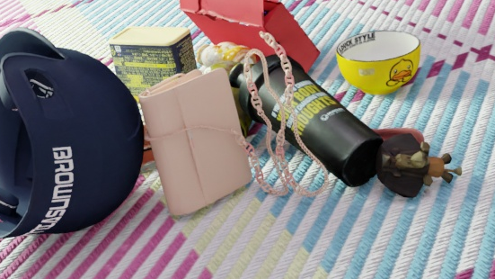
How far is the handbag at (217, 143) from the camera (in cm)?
94.7
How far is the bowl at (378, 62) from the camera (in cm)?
119.1
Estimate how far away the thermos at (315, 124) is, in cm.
103.2
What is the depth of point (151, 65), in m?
1.29
